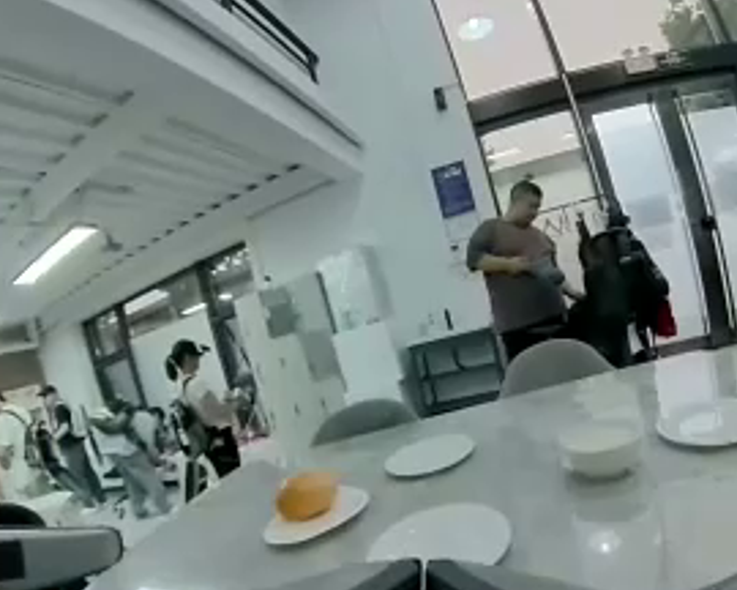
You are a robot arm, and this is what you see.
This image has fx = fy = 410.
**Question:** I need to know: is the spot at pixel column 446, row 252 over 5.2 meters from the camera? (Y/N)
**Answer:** N

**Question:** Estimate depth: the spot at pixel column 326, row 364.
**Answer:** 346.8 centimeters

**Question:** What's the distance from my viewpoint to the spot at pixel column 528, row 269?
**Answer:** 230.0 centimeters

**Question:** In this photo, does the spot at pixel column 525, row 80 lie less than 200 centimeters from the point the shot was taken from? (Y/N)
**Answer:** N

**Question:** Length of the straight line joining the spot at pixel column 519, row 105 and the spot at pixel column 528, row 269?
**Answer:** 206.6 centimeters

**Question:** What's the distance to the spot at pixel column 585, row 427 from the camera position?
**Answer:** 46.2 centimeters

